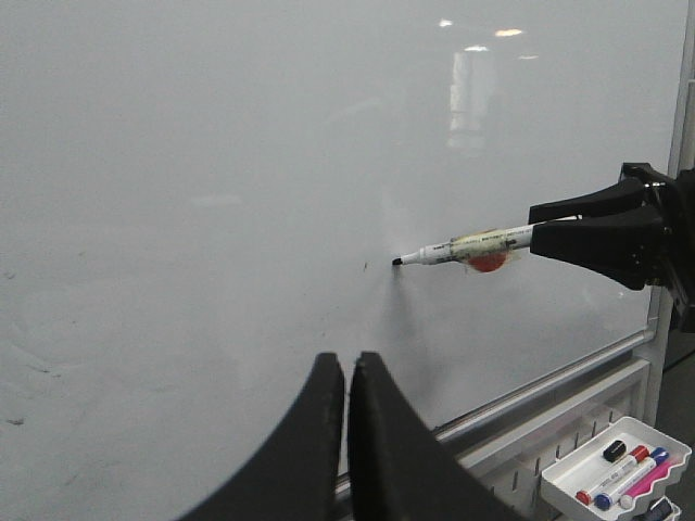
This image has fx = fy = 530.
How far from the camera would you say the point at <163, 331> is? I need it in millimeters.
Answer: The point at <163, 331> sits about 297 mm away.
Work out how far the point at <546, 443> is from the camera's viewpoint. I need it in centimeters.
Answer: 61.0 cm from the camera.
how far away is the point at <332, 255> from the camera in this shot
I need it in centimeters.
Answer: It's roughly 35.9 cm from the lens.
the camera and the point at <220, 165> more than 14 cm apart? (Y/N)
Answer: Y
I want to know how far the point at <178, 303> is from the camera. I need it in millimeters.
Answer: Roughly 299 mm.
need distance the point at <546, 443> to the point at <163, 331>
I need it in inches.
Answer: Close to 19.2 in.
